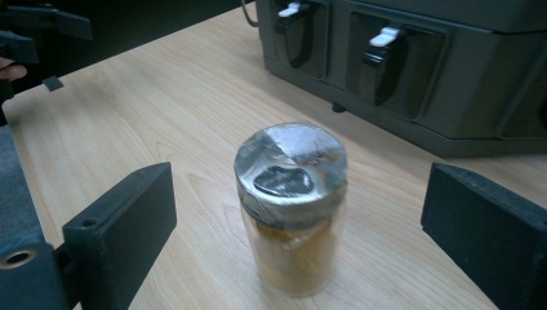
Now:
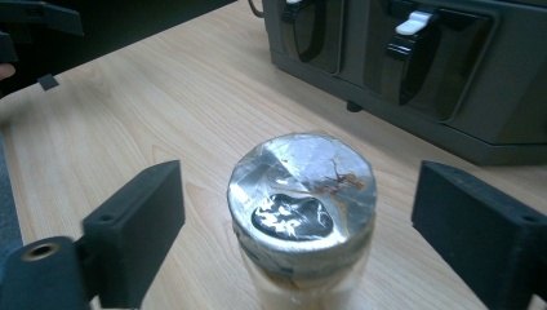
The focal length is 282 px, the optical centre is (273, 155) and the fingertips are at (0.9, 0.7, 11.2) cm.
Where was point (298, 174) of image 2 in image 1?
[288, 152]
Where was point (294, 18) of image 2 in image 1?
[286, 30]
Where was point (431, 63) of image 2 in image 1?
[400, 71]
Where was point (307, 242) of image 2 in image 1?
[295, 197]
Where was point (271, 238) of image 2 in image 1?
[268, 195]
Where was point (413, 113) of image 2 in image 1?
[387, 112]
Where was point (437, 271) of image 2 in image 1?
[405, 244]
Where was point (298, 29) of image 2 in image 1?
[289, 38]
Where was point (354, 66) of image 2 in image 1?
[337, 72]
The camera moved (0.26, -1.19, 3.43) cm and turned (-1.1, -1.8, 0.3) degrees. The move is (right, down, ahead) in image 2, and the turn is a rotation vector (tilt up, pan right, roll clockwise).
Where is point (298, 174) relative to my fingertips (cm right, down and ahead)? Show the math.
Match in image 1: (288, 152)
Lens distortion: small
Without the rotation = (288, 152) rotated by (1.1, 1.8, -0.3) degrees = (297, 146)
Disparity in y = 146 − 174 = -28 px
Pixels from centre = 146 − 155 = -9 px
Depth = (focal length × move down − pixels from centre × move ahead) ÷ disparity = (282 × (-1.19) − (-9) × 3.43) ÷ (-28) = (-335.58 − (-30.87)) ÷ (-28) = -304.71 ÷ (-28) = 10.9 cm
Right of the camera = (x − centre x) × depth ÷ focal length = (298 − 273) × 10.9 ÷ 282 = 1.0 cm
Down from the camera = (y − centre y) × depth ÷ focal length = (174 − 155) × 10.9 ÷ 282 = 0.7 cm
From the fingertips = (right, down, depth) − fingertips = (1.0, 0.7, 10.9) − (0.9, 0.7, 11.2) = (0.1, 0.0, -0.3) cm
Would closing now pinch that exact spot? yes
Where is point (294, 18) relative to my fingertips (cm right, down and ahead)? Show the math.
Match in image 1: (286, 30)
Lens distortion: small
Without the rotation = (286, 30) rotated by (1.1, 1.8, -0.3) degrees = (294, 23)
Disparity in y = 23 − 18 = 5 px, too small to triangulate
Depth ≈ 26.0 cm
Right of the camera = (x − centre x) × depth ÷ focal length = (294 − 273) × 26.0 ÷ 282 = 1.9 cm
Down from the camera = (y − centre y) × depth ÷ focal length = (18 − 155) × 26.0 ÷ 282 = -12.6 cm
From the fingertips = (right, down, depth) − fingertips = (1.9, -12.6, 26.0) − (0.9, 0.7, 11.2) = (1.0, -13.3, 14.8) cm
Would closing now pinch that exact spot? no
